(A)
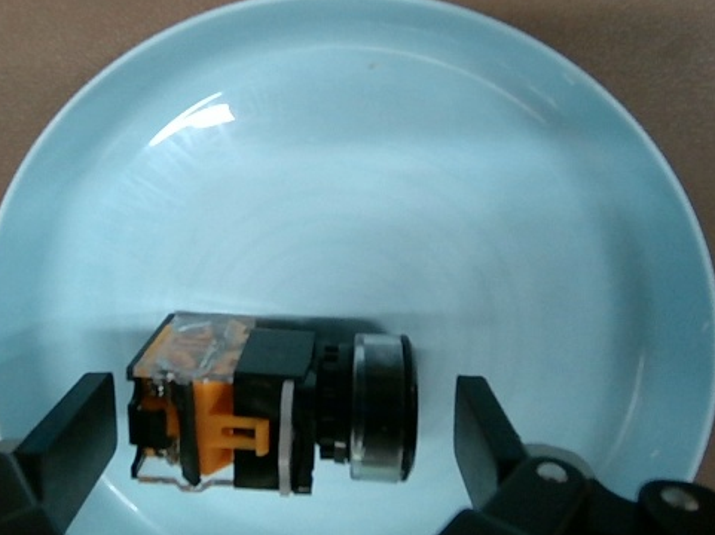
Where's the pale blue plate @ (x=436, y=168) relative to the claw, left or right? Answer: Right
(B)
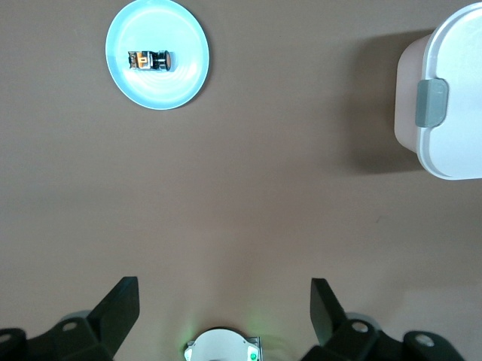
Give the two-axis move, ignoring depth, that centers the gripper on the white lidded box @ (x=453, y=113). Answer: 11.9 in to the right, 5.5 in up
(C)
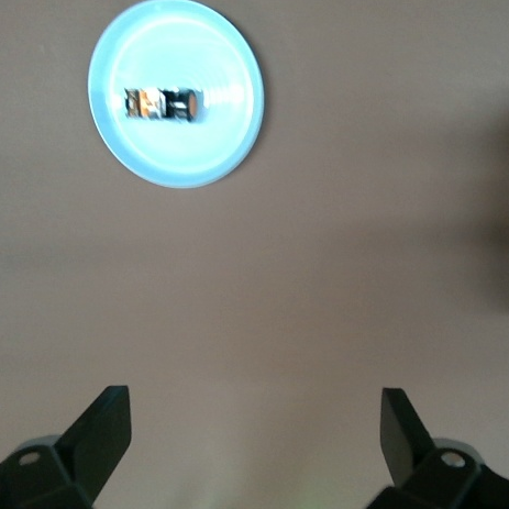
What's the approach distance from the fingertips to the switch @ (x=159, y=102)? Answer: 10.9 in
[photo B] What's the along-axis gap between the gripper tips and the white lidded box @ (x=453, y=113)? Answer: 10.0 in
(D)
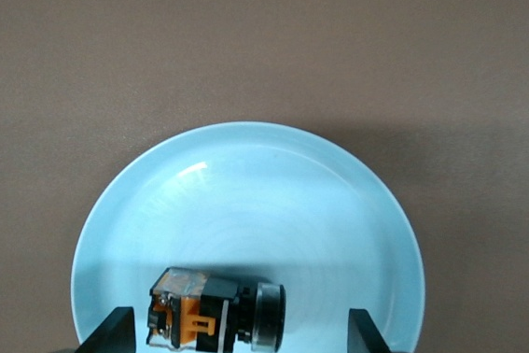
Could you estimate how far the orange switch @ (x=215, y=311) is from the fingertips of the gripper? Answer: 0.6 in
